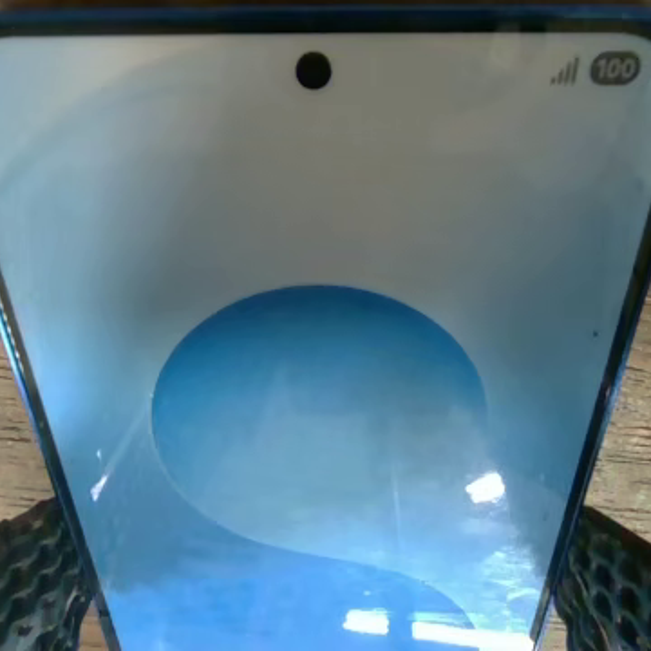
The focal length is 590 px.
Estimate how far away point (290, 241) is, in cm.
6.6
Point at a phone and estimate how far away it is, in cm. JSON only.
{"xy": [319, 207], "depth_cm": 6.5}
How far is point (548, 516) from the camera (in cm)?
8.6
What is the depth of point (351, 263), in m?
0.068
